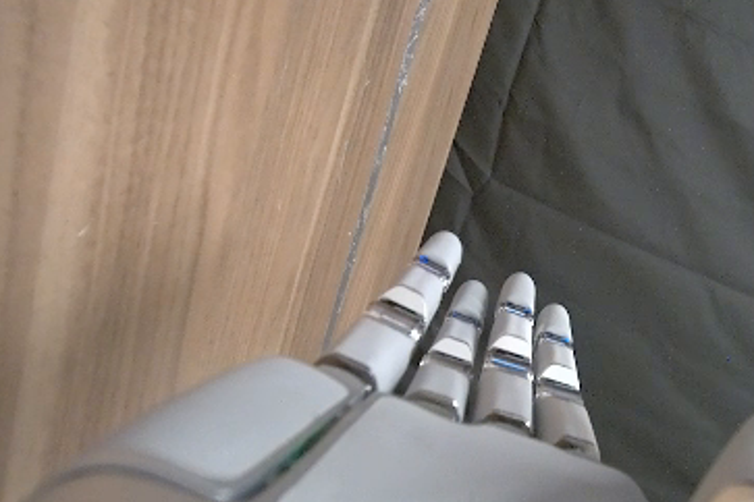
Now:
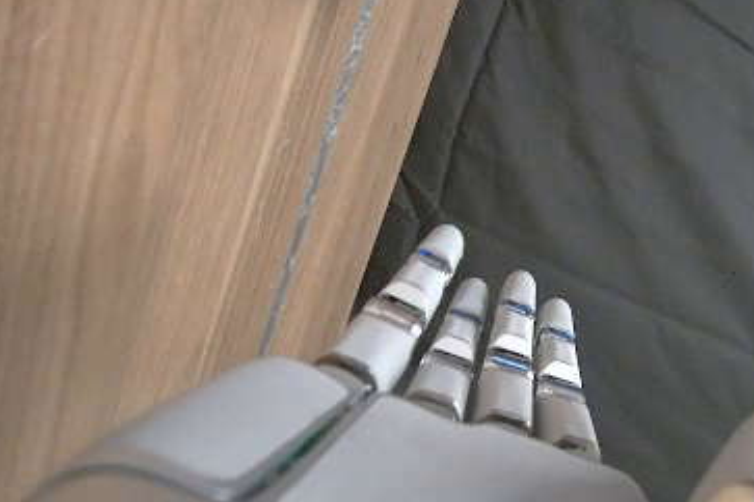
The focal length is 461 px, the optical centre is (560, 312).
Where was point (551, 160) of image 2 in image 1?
[601, 125]
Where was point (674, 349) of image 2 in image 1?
[727, 316]
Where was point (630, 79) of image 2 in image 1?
[680, 38]
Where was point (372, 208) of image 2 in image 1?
[430, 175]
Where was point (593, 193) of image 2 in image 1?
[643, 157]
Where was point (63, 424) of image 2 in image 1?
[188, 329]
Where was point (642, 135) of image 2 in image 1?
[693, 96]
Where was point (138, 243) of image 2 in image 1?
[251, 157]
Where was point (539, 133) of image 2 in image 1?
[588, 98]
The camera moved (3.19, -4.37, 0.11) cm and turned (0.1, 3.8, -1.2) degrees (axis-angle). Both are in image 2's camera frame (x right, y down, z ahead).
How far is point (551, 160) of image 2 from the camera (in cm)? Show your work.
In image 1: (601, 125)
Lens distortion: small, but non-square pixels can throw off triangulation
Depth ≈ 64.9 cm
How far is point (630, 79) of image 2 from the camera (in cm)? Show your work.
In image 1: (680, 38)
Lens distortion: small, but non-square pixels can throw off triangulation
Depth ≈ 64.4 cm
